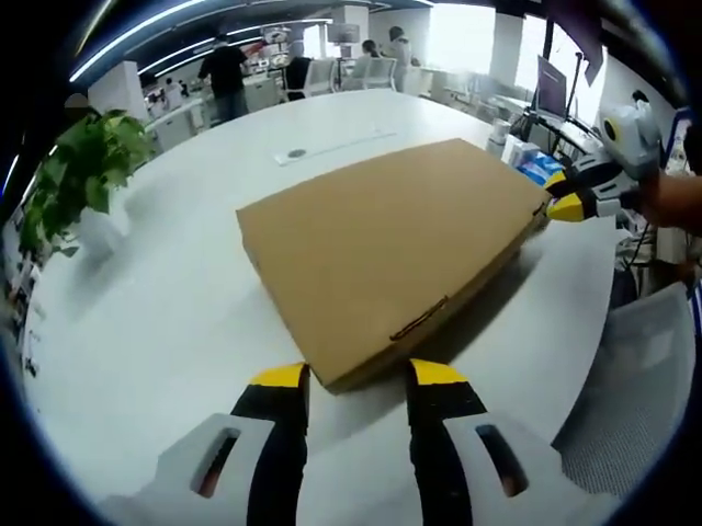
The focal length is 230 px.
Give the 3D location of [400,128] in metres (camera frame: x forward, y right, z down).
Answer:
(0.520, 0.106, -0.341)

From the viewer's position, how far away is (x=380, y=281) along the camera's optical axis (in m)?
0.126

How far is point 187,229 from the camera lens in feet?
0.977

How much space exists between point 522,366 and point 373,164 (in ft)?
0.815

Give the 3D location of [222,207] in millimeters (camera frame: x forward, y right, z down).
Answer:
(326, -227, -88)

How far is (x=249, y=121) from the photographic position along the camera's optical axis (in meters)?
0.653

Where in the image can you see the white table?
(165, 318)

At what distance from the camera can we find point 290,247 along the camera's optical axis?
5.53 inches

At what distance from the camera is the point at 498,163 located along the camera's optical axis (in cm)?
22.3

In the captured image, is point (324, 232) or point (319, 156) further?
point (319, 156)

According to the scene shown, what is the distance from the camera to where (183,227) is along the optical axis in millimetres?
301

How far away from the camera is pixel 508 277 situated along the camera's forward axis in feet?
0.777

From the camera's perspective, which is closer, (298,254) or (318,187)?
(298,254)

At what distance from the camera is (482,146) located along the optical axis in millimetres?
481

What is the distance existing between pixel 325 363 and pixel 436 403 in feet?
0.171

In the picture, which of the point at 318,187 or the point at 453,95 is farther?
the point at 453,95

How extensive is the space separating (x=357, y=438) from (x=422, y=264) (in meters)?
0.144

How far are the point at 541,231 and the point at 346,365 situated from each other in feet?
1.206
